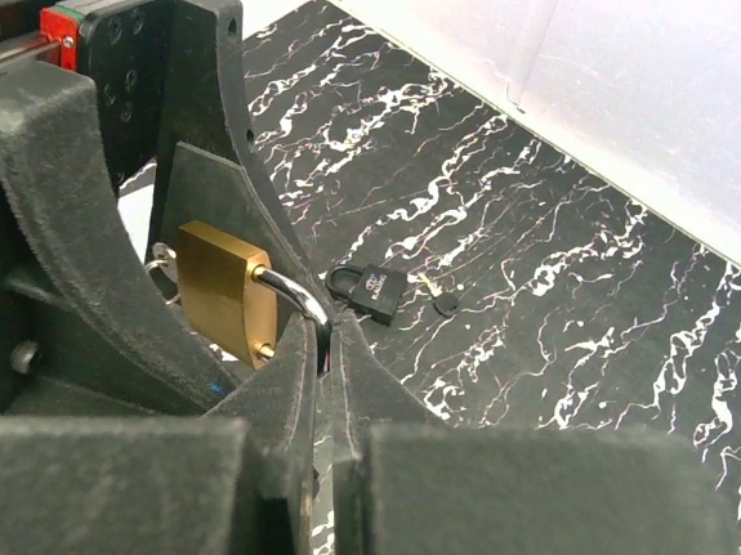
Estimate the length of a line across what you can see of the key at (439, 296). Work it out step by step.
True size ≈ 5.9 cm
Edges: (417, 275), (455, 312)
Size in pixels = √((455 - 417)² + (312 - 275)²) = 53 px
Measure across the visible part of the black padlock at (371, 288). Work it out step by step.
True size ≈ 8.8 cm
Edges: (330, 270), (399, 301)
Size in pixels = √((399 - 330)² + (301 - 270)²) = 76 px
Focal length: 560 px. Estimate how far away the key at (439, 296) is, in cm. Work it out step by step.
Depth = focal length · true size / size in pixels = 560 · 5.9 / 53 = 62.3 cm
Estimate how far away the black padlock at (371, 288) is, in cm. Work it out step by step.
Depth = focal length · true size / size in pixels = 560 · 8.8 / 76 = 64.8 cm
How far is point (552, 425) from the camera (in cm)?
55.9
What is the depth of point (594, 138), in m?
0.716
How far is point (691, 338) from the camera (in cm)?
60.7
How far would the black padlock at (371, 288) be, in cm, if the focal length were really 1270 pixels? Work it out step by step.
Depth = focal length · true size / size in pixels = 1270 · 8.8 / 76 = 147.1 cm
